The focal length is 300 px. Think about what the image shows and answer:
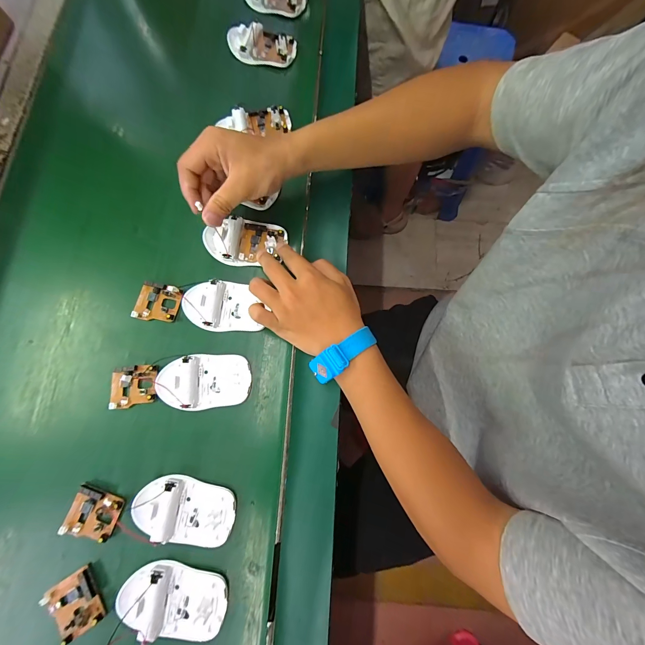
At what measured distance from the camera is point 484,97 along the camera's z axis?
30.1 cm

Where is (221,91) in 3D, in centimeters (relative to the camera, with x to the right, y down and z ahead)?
(-18.7, -42.6, 54.9)

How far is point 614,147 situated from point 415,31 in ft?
1.80

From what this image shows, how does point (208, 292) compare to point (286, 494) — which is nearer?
point (286, 494)

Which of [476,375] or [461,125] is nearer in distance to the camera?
[461,125]

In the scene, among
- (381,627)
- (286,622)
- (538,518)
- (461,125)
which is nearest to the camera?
(538,518)

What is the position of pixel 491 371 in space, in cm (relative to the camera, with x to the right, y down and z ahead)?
(21.6, 6.3, 38.0)

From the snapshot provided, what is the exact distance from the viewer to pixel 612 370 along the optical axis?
210mm

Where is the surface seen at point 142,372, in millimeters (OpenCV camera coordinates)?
(-199, 55, 329)

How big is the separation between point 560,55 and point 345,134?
7.04 inches

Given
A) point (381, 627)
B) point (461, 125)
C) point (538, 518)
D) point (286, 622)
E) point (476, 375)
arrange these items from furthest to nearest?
point (381, 627) > point (476, 375) > point (461, 125) > point (286, 622) > point (538, 518)

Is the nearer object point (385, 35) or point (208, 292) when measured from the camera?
point (208, 292)

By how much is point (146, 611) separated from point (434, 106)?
56.5 cm

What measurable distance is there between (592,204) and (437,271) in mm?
973

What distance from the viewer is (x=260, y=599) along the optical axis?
0.28 meters

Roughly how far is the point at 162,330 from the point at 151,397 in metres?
0.07

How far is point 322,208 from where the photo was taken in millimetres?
376

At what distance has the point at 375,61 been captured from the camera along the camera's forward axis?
23.36 inches

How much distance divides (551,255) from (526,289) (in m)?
0.05

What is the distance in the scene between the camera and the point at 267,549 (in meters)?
0.29

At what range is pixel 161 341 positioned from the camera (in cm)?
34.2

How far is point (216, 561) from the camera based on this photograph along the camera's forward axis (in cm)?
28.8

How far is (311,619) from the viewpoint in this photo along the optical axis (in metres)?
0.27
